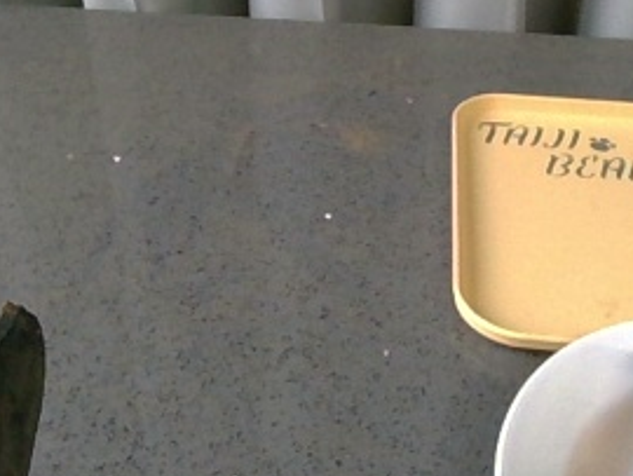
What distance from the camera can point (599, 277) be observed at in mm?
478

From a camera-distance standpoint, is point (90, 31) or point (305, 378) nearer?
point (305, 378)

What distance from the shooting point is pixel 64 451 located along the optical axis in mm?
394

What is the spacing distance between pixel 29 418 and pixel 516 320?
0.38 meters

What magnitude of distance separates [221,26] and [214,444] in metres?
0.41

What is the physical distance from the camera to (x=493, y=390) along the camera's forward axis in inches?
16.61

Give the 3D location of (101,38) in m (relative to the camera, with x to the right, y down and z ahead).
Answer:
(-0.164, -0.152, 0.705)

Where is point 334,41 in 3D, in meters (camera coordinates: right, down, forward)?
(0.013, -0.150, 0.703)

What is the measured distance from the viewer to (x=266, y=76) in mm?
656

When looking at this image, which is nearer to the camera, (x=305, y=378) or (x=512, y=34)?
(x=305, y=378)

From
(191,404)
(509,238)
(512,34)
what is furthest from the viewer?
(512,34)

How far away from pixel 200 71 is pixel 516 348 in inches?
12.87

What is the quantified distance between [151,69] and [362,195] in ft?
0.70

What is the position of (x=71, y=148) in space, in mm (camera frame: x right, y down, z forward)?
(-151, -56, 578)

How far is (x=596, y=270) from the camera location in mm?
483

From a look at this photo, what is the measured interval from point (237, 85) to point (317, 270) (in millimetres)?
207

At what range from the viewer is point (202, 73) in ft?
2.16

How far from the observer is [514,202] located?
0.53 m

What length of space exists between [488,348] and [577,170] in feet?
0.54

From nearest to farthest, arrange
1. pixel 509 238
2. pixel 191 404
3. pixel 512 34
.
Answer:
pixel 191 404, pixel 509 238, pixel 512 34

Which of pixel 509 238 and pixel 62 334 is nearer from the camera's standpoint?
pixel 62 334

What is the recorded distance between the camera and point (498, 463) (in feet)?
1.16

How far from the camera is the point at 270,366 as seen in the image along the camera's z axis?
0.43m
